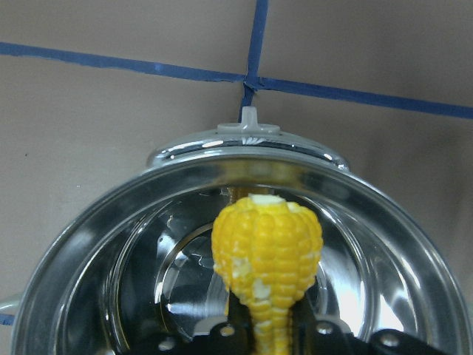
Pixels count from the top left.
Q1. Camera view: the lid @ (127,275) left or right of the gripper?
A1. Pretty sure it's left.

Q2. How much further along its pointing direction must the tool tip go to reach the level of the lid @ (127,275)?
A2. About 7.8 cm, forward only.

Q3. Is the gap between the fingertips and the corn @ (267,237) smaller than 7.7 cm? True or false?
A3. True

